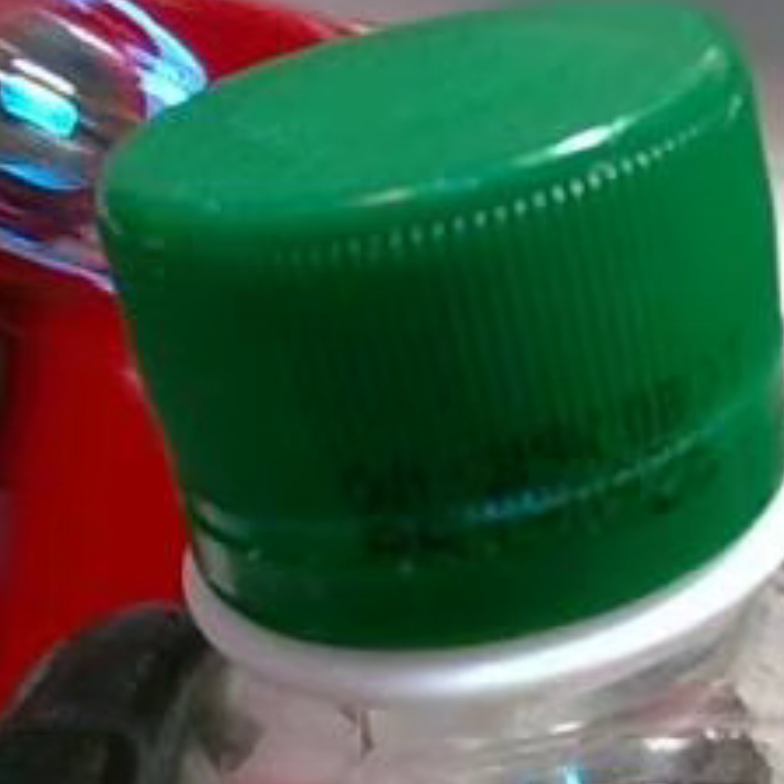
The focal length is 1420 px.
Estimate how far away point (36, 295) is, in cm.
39.0
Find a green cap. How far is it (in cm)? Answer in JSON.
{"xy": [449, 271], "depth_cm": 5.8}
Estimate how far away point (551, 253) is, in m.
0.058
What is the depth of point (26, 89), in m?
0.379
